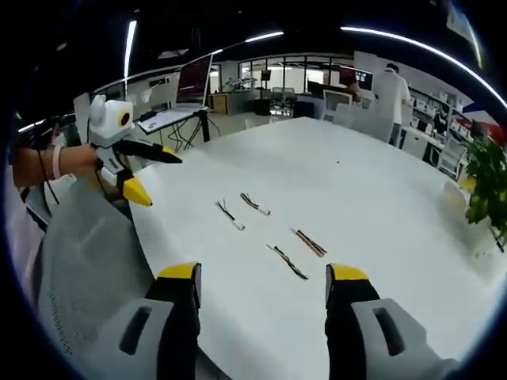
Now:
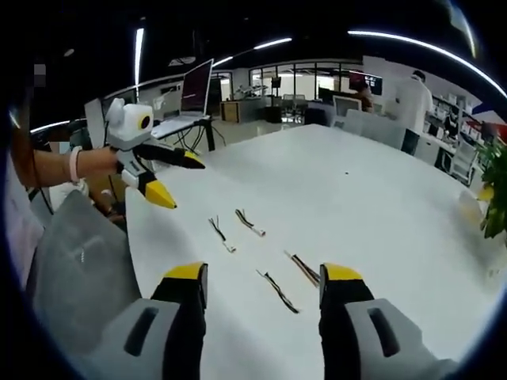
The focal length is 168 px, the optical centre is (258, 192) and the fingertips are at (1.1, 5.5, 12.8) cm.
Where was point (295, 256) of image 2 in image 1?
[299, 231]
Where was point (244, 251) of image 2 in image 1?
[252, 228]
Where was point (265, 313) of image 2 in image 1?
[278, 281]
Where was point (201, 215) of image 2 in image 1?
[208, 199]
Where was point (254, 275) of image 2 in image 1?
[264, 248]
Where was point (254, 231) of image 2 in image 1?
[260, 211]
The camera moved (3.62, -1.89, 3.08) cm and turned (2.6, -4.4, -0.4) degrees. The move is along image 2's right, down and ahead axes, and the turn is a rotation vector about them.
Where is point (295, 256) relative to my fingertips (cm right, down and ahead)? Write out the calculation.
In image 1: (299, 231)
Lens distortion: small
Without the rotation = (299, 231) rotated by (-2.6, 4.4, 0.4) degrees = (313, 240)
Shift in x = 313 − 295 = 18 px
Pixels from centre = 313 − 258 = 55 px
Depth = (focal length × move right − pixels from centre × move ahead) / shift = (168 × 3.62 − 55 × 3.08) / 18 = (608.16 − 169.4) / 18 = 438.76 / 18 = 24.4 cm
Right of the camera ≈ 5.7 cm
Down from the camera ≈ 10.0 cm
Offset = (right, down, depth) − fingertips = (5.7, 10.0, 24.4) − (1.1, 5.5, 12.8) = (4.6, 4.5, 11.6) cm
Would closing now pinch that exact spot? no
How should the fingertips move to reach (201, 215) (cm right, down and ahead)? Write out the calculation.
In image 1: (208, 199)
Lens distortion: small
Without the rotation = (208, 199) rotated by (-2.6, 4.4, 0.4) degrees = (222, 206)
Shift in x = 222 − 201 = 21 px
Pixels from centre = 222 − 258 = -36 px
Depth = (focal length × move right − pixels from centre × move ahead) / shift = (168 × 3.62 − (-36) × 3.08) / 21 = (608.16 − (-110.88)) / 21 = 719.04 / 21 = 34.2 cm
Right of the camera ≈ -12.2 cm
Down from the camera ≈ 5.0 cm
Offset = (right, down, depth) − fingertips = (-12.2, 5.0, 34.2) − (1.1, 5.5, 12.8) = (-13.3, -0.5, 21.4) cm
Would closing now pinch that exact spot? no
